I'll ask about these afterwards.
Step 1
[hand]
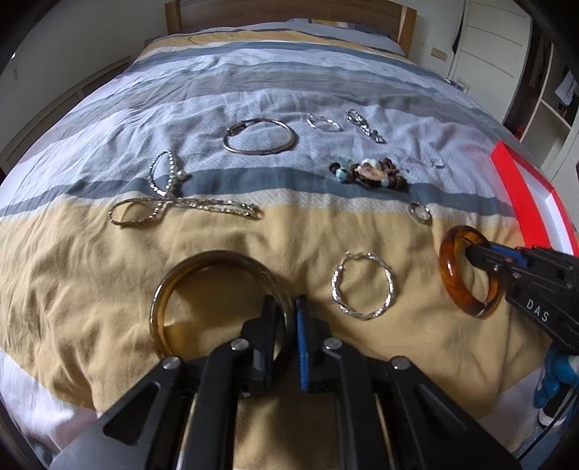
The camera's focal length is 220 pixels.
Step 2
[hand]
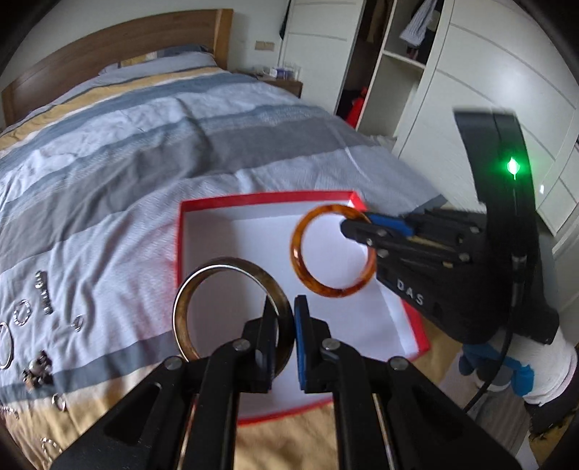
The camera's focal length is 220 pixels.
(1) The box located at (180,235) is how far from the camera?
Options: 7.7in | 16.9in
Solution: 7.7in
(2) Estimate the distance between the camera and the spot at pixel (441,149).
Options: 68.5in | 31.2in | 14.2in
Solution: 31.2in
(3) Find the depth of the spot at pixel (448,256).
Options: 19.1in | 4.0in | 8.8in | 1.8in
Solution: 4.0in
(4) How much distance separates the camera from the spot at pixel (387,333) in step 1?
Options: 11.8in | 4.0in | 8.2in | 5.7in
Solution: 4.0in
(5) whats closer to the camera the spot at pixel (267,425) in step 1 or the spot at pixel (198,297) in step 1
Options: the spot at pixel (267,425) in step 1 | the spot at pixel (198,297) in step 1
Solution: the spot at pixel (267,425) in step 1
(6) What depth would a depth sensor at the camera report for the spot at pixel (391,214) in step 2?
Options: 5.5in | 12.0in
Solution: 12.0in
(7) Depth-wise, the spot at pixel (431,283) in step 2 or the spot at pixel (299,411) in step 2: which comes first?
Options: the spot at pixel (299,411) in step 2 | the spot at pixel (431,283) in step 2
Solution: the spot at pixel (431,283) in step 2
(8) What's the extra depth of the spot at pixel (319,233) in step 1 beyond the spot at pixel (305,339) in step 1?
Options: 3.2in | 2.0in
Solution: 2.0in
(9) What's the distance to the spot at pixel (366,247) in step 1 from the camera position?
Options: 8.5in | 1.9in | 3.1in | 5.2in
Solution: 5.2in
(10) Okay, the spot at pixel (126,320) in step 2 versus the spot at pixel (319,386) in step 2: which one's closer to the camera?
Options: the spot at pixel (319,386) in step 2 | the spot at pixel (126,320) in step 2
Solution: the spot at pixel (319,386) in step 2
